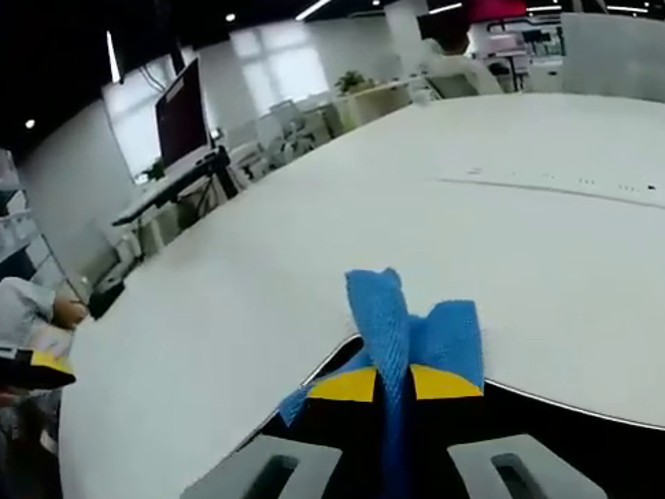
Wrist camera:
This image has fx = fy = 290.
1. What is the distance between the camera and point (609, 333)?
About 3.4 inches
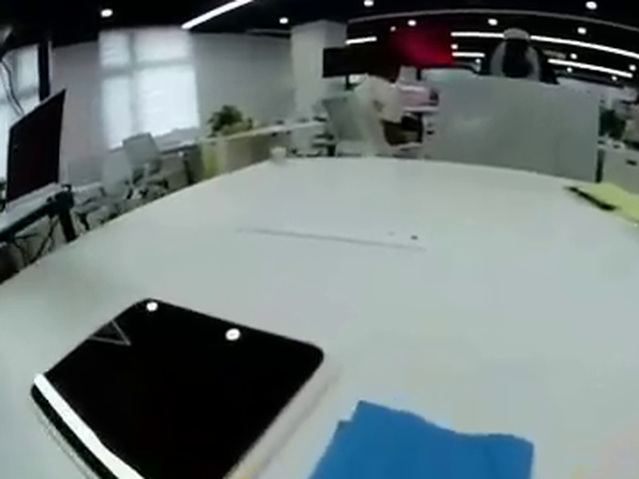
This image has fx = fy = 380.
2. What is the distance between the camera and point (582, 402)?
About 7.1 inches
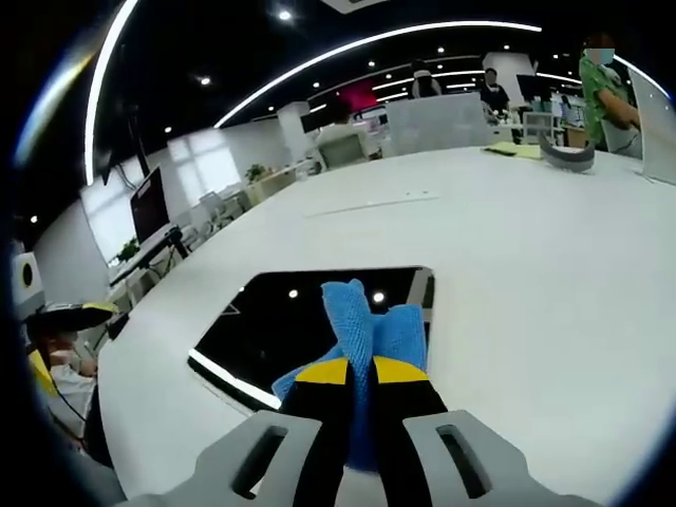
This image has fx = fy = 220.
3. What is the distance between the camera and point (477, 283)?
About 5.8 inches
